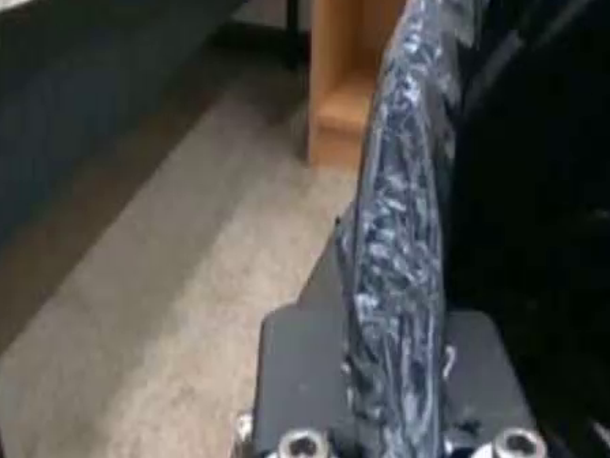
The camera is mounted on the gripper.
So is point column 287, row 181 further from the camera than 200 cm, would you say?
No
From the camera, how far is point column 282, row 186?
About 105.1 cm
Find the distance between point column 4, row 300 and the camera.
About 82.0 cm
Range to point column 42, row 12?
About 54.7 cm
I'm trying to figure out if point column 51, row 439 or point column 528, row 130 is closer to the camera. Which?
Point column 528, row 130
